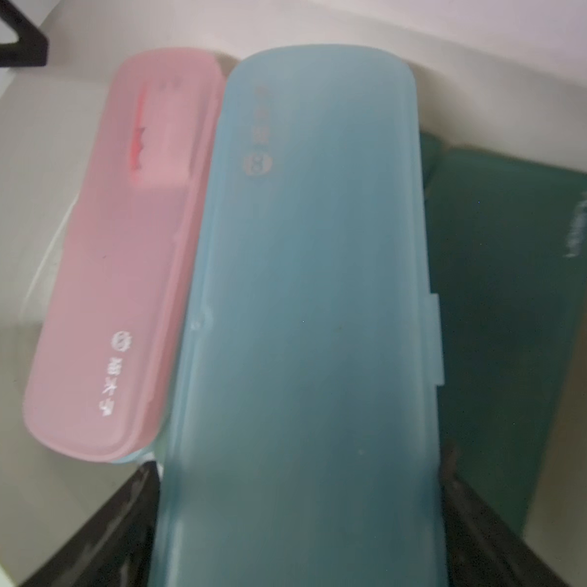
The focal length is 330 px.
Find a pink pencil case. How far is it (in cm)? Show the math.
Pixel: (128, 284)
Opposite edges: (80, 459), (180, 48)
Apparent size = sqrt((180 - 80)^2 + (459 - 48)^2) = 423 px
Physical size ≈ 20.6 cm
Depth = focal length * physical size / apparent size = 330 * 20.6 / 423 = 16.1 cm
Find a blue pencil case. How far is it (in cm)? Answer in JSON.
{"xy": [312, 304], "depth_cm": 10.5}
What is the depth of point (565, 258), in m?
0.130
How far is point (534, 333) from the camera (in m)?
0.129
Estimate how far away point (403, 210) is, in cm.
11.1
